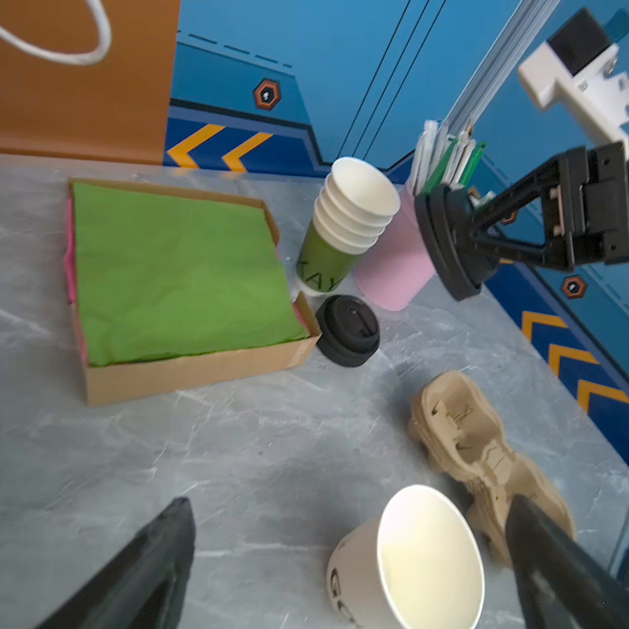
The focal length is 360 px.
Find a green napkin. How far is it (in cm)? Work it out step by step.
Location: (182, 280)
Edge pixels: (77, 275), (276, 254)
Apparent size = √((276 − 77)² + (275 − 254)²) = 200 px
Real size ≈ 19.4 cm
Distance from the camera = focal length × real size / apparent size = 360 × 19.4 / 200 = 34.9 cm
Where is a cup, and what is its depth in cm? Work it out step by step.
Location: (405, 577)
Edge pixels: (329, 561), (481, 561)
Apparent size = 481 − 329 = 152 px
Real size ≈ 12.0 cm
Distance from the camera = focal length × real size / apparent size = 360 × 12.0 / 152 = 28.4 cm
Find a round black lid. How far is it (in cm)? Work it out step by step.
Location: (349, 342)
Edge pixels: (345, 295), (350, 366)
Apparent size = √((350 − 345)² + (366 − 295)²) = 71 px
Real size ≈ 8.7 cm
Distance from the camera = focal length × real size / apparent size = 360 × 8.7 / 71 = 44.1 cm
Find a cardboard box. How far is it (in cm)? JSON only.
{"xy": [122, 382], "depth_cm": 28.7}
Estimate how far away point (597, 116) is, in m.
0.225
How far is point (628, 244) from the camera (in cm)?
20.5
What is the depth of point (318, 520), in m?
0.333
